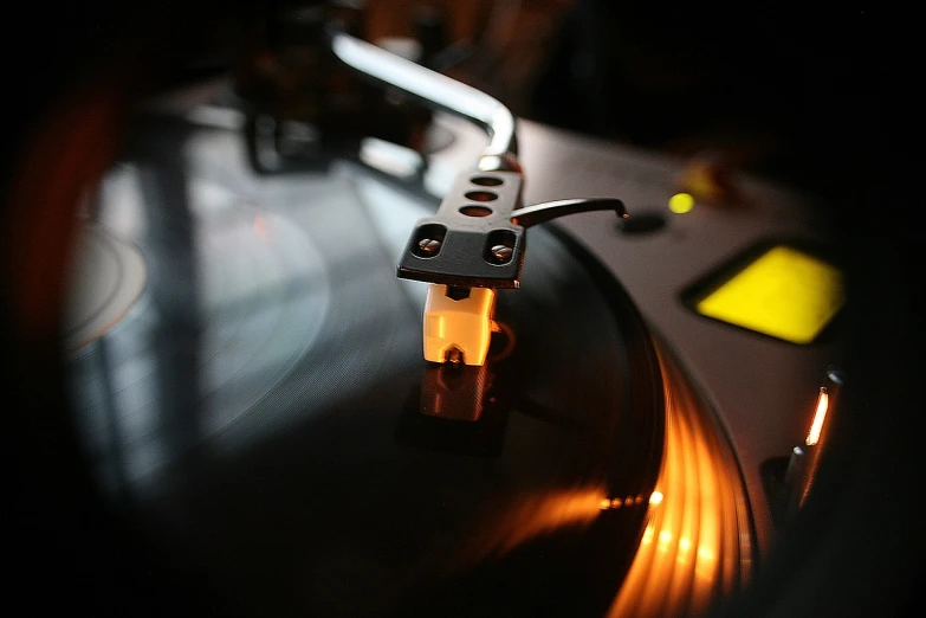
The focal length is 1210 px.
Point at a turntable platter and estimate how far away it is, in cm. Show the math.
Pixel: (338, 401)
Edge pixels: (97, 221), (641, 534)
Span in pixels = √((641 − 97)² + (534 − 221)²) = 628 px
Real span ≈ 17.0 cm
Distance = focal length × real span / span in pixels = 1210 × 17.0 / 628 = 32.8 cm
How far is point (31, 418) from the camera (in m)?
0.337
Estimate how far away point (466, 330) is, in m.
0.327
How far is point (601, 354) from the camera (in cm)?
34.7
